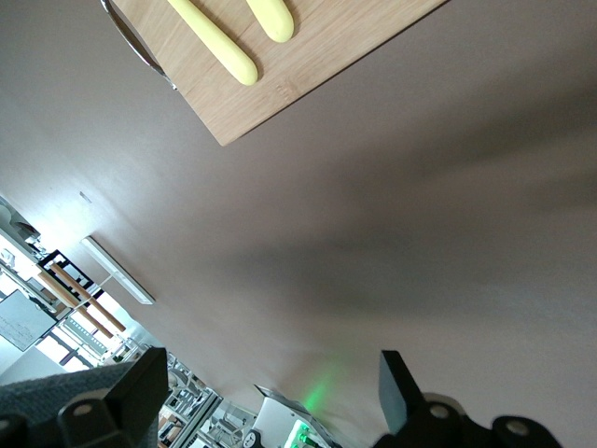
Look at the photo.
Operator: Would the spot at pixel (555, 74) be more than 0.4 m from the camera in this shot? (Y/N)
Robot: N
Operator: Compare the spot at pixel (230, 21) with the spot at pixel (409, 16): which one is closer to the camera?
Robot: the spot at pixel (409, 16)
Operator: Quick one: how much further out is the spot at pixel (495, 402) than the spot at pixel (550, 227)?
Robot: approximately 0.165 m
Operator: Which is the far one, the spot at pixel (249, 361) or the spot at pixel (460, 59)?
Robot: the spot at pixel (249, 361)
